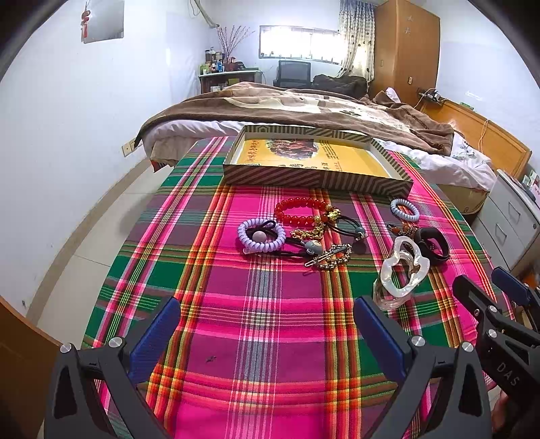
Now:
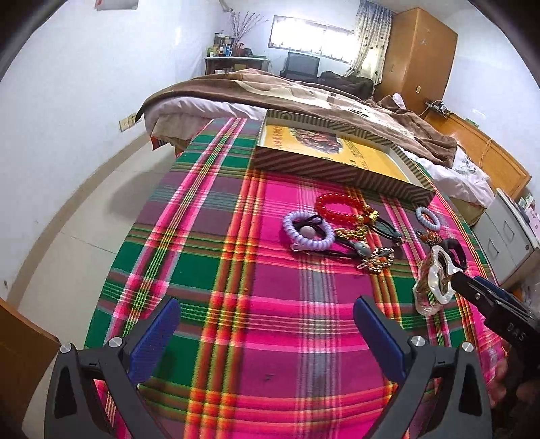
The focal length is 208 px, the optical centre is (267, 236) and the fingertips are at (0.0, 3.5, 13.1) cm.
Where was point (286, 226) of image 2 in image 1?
[239, 233]
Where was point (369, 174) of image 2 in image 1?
[332, 174]
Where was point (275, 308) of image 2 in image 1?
[224, 302]
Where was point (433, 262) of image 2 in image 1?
[393, 254]
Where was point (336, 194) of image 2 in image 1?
[297, 199]
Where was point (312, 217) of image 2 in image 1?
[266, 223]
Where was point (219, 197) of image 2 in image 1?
[191, 213]
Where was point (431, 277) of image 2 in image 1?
[383, 270]
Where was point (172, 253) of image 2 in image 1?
[150, 262]
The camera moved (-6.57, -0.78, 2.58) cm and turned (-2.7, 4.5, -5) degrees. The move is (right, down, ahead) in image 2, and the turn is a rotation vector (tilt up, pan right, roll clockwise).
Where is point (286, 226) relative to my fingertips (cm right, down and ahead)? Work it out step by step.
Same point in image 1: (239, 233)
Lens distortion: small
Corrected for the turn = (239, 233) rotated by (2.7, -4.5, 5) degrees = (223, 220)
Shift in x = 223 - 286 = -63 px
Pixels from centre = 223 - 267 = -44 px
Depth = (focal length · move right - pixels from centre · move ahead) / shift = (208 · (-6.57) - (-44) · 2.58) / (-63) = (-1366.56 - (-113.52)) / (-63) = -1253.04 / (-63) = 19.9 cm
Right of the camera = (x - centre x) · depth / focal length = (286 - 267) · 19.9 / 208 = 1.8 cm
Down from the camera = (y - centre y) · depth / focal length = (226 - 236) · 19.9 / 208 = -1.0 cm
From the fingertips = (right, down, depth) - fingertips = (1.8, -1.0, 19.9) - (0.0, 3.5, 13.1) = (1.8, -4.5, 6.8) cm
Between the fingers? no
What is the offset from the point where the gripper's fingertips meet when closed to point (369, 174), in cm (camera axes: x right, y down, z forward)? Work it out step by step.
Same point in image 1: (332, 174)
Lens distortion: too large to triangulate
Estimated depth ≈ 26.9 cm
Right of the camera ≈ 14.8 cm
Down from the camera ≈ -9.1 cm
From the fingertips = (right, down, depth) - fingertips = (14.8, -9.1, 26.9) - (0.0, 3.5, 13.1) = (14.8, -12.6, 13.8) cm
Between the fingers? no
